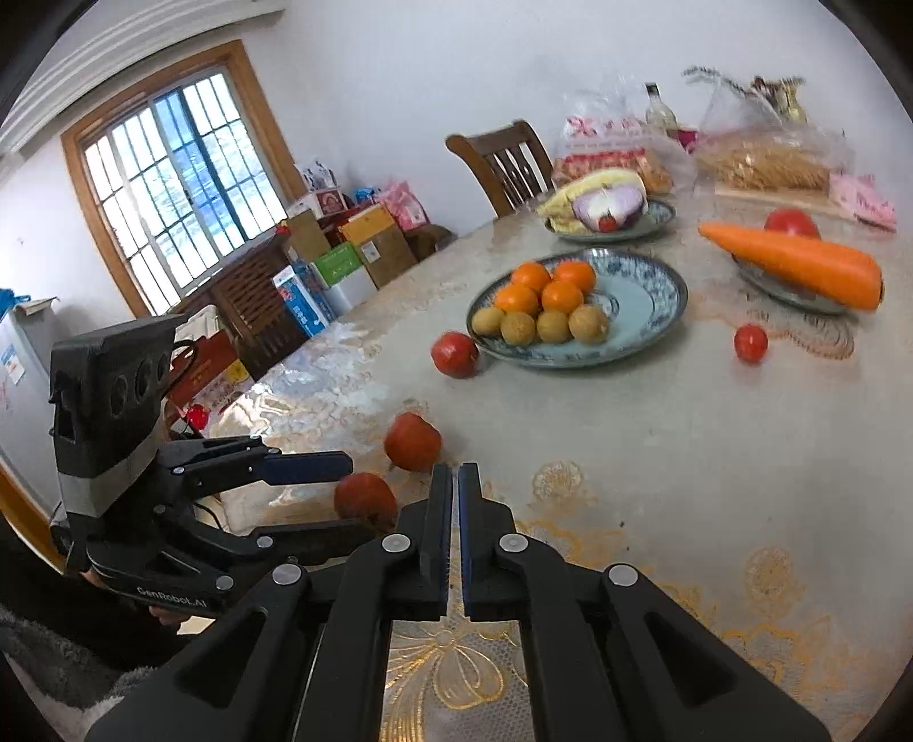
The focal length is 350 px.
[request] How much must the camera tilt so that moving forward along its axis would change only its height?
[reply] About 57°.
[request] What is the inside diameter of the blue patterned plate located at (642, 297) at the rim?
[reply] About 0.161 m.
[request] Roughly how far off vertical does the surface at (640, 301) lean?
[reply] About 86°.
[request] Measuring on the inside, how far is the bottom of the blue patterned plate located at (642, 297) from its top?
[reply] About 0.013 m.
